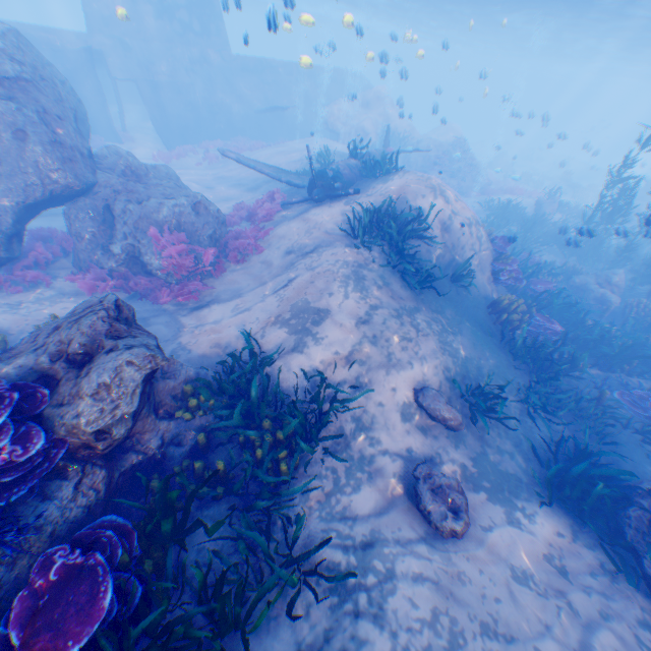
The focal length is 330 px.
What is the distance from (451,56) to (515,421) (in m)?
88.0

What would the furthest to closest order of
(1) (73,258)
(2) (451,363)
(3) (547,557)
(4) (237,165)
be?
(4) (237,165) → (1) (73,258) → (2) (451,363) → (3) (547,557)

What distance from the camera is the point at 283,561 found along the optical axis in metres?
4.67

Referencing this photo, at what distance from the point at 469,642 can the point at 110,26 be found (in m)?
36.1

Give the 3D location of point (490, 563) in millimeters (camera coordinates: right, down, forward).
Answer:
(2666, 3831, 5250)

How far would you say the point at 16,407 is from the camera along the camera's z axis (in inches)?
158

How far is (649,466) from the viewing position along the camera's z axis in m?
7.81

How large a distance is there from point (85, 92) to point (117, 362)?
26.8m

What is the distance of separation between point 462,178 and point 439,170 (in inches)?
98.3

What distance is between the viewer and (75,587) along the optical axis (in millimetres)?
3311

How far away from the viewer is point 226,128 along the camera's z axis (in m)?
27.7

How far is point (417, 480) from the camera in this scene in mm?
6086

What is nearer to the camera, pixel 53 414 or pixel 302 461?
pixel 53 414

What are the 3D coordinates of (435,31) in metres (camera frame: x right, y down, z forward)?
(14.80, -39.50, 43.66)

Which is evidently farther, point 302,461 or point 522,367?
point 522,367

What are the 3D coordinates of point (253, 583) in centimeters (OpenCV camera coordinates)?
(-98, 352, 445)

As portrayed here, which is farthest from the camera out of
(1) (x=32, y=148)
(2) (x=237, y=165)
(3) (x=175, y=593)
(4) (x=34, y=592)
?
(2) (x=237, y=165)

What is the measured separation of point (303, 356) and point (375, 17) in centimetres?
5381

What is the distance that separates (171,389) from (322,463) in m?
3.27

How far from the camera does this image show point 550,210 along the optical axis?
2034cm

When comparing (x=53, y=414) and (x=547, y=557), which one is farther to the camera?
(x=547, y=557)

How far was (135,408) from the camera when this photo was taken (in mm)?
4887

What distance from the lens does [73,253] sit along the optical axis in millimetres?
11484
